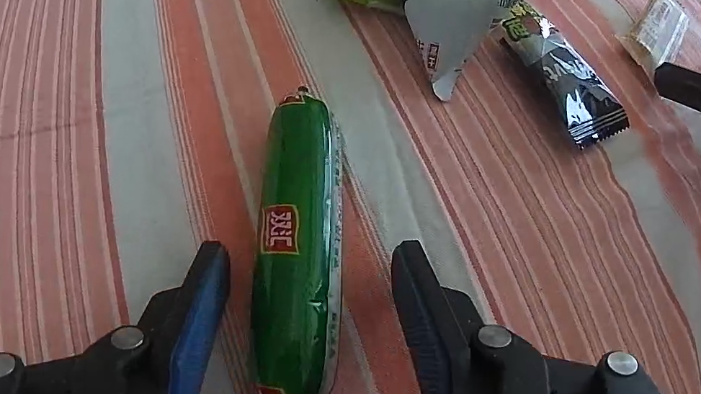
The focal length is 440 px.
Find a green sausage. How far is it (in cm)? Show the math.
Pixel: (299, 256)
Edges: (254, 263), (342, 267)
Size in the image = √((342 − 254)² + (267 − 263)²) = 88 px
Physical size ≈ 2.3 cm
Distance from the camera = focal length × physical size ÷ size in the image = 440 × 2.3 ÷ 88 = 11.5 cm
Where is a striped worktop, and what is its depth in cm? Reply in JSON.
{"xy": [49, 4], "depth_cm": 18.5}
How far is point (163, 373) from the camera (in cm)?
6.9
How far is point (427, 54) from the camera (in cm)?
16.8
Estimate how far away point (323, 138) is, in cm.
13.1
